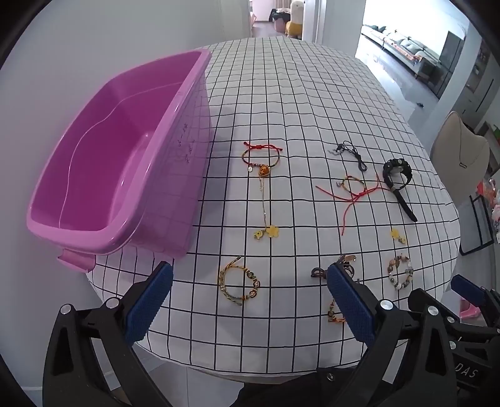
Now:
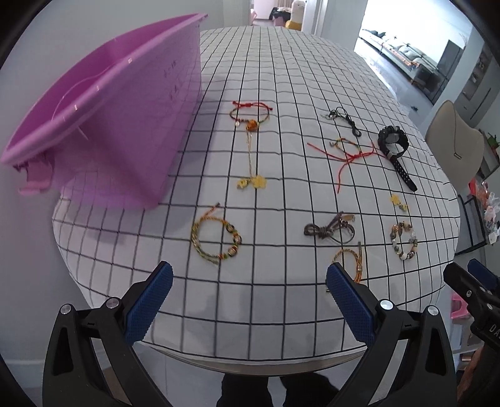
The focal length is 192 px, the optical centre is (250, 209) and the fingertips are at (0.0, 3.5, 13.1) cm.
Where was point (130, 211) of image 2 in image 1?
[160, 258]
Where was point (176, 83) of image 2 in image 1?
[188, 141]
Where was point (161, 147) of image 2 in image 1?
[181, 198]
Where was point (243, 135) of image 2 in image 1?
[256, 181]
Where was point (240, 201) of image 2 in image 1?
[257, 250]
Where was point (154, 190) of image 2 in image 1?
[180, 242]
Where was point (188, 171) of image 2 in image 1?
[209, 222]
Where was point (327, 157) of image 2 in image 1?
[333, 200]
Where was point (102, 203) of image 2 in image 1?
[133, 252]
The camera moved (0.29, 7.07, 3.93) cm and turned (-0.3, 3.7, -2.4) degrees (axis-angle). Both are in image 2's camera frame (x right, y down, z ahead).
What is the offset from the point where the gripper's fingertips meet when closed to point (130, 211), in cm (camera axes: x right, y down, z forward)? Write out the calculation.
Same point in image 1: (160, 258)
Lens distortion: too large to triangulate
Depth ≈ 23.7 cm
Right of the camera ≈ -17.2 cm
Down from the camera ≈ 0.3 cm
From the fingertips = (right, down, depth) − fingertips = (-17.2, 0.3, 23.7) − (0.0, 3.5, 13.1) = (-17.2, -3.2, 10.6) cm
If I closed now, would that point be between the fingertips? no
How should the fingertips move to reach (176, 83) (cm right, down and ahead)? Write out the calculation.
Same point in image 1: (188, 141)
Lens distortion: too large to triangulate
Depth ≈ 19.5 cm
Right of the camera ≈ -9.6 cm
Down from the camera ≈ -16.3 cm
From the fingertips = (right, down, depth) − fingertips = (-9.6, -16.3, 19.5) − (0.0, 3.5, 13.1) = (-9.6, -19.8, 6.4) cm
If I closed now, would that point be between the fingertips? no
